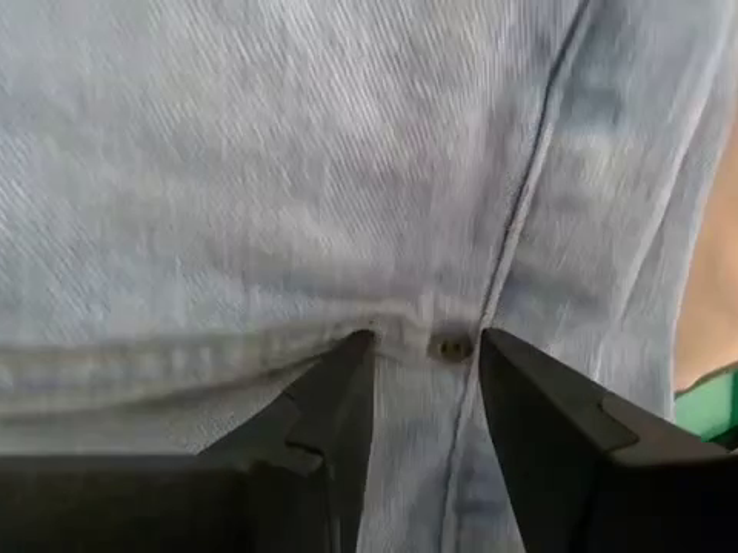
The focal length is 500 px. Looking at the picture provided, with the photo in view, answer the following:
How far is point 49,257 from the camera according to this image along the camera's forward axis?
87 mm

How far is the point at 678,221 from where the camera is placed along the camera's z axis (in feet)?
0.41

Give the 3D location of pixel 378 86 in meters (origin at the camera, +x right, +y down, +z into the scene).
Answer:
(0.002, -0.038, 0.099)

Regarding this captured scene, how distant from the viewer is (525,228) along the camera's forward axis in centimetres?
11.7

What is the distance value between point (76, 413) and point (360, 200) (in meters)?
0.07

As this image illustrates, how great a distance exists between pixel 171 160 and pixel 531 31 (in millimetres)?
78

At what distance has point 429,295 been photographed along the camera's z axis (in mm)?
113

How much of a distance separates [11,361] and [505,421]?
0.292 feet

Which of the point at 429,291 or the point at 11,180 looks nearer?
the point at 11,180

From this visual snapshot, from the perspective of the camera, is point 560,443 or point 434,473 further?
point 434,473

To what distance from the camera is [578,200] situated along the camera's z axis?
116 millimetres

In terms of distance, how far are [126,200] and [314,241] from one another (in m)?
0.04

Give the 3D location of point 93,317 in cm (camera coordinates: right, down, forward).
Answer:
(-5.0, 0.7, 9.2)

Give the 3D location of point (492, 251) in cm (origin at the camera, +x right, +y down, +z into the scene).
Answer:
(2.9, -0.6, 11.6)

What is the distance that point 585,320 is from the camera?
12.3 cm

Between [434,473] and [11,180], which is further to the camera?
[434,473]

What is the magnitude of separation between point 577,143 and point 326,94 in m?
0.06

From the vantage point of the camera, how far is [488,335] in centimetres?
10.3

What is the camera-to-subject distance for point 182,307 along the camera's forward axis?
9.6 centimetres

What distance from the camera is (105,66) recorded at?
0.270 feet

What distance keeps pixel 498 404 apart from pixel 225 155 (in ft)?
0.23
